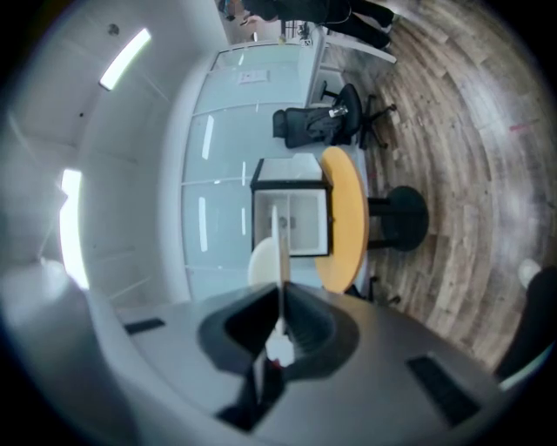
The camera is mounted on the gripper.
I need the actual distance from the surface at column 301, row 256 to the surface at column 206, row 203, not the on-screen one.
(A) 1.2 meters
(B) 0.8 meters
A
Guess how far the surface at column 189, row 167 is from the lens.
(A) 0.4 meters
(B) 1.4 meters
(C) 0.8 meters
(D) 2.6 meters
B
camera to the surface at column 301, row 256 distance pls
(A) 0.7 meters
(B) 0.4 meters
(C) 1.3 meters
(D) 2.4 meters
A
How far is the surface at column 206, row 203 from me, looking through this camera?
(A) 1.4 meters
(B) 2.6 meters
A
